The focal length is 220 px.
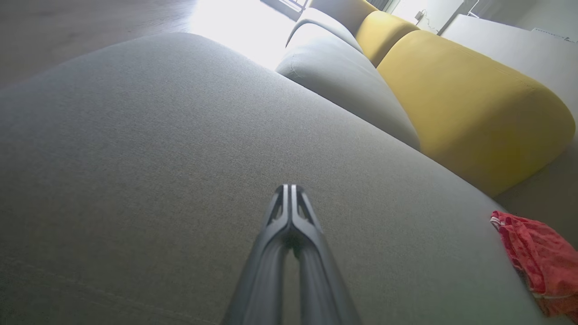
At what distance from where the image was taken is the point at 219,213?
0.634 feet

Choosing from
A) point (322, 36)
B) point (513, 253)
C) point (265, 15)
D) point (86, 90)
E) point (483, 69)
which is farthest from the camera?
point (265, 15)

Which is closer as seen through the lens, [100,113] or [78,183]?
[78,183]

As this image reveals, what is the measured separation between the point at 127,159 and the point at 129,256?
82 millimetres

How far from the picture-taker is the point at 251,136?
267 millimetres

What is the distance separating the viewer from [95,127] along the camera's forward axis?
7.48 inches

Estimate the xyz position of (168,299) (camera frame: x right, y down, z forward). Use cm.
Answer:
(-8.4, 8.9, 15.1)

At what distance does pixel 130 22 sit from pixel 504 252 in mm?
1646

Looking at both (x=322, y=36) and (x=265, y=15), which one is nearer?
(x=322, y=36)

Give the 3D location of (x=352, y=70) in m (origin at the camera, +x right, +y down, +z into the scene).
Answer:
(0.252, -0.406, 0.875)

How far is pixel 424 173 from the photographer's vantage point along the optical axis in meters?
0.433

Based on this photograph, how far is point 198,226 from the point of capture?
0.181 metres

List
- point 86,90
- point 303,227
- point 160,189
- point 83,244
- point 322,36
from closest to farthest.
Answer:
point 303,227 < point 83,244 < point 160,189 < point 86,90 < point 322,36

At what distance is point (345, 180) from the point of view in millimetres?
295

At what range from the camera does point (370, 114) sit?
0.711 m

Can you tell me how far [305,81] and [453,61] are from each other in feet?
2.285

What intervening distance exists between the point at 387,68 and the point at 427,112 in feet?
2.180

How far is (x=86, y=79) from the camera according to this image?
0.228 m

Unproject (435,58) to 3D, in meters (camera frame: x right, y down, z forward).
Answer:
(0.677, -0.529, 1.002)

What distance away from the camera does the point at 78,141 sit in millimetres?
176

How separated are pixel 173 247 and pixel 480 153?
891mm

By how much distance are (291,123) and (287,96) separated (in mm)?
90
